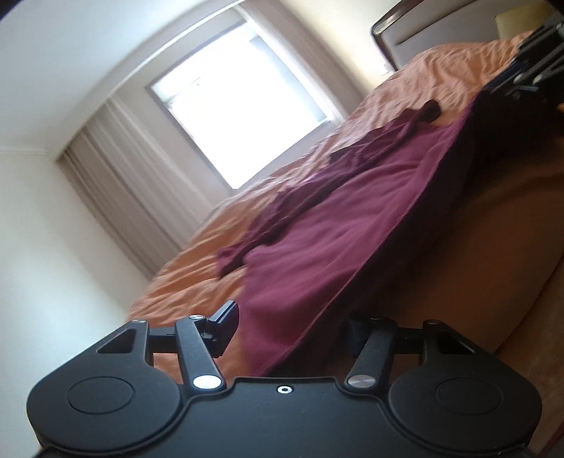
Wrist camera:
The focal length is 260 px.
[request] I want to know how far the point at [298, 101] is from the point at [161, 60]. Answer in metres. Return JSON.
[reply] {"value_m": 1.82}
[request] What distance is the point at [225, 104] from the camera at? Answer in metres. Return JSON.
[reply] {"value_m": 2.85}
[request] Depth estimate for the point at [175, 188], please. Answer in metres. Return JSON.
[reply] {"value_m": 2.67}
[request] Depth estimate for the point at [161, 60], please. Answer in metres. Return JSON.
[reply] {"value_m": 2.33}
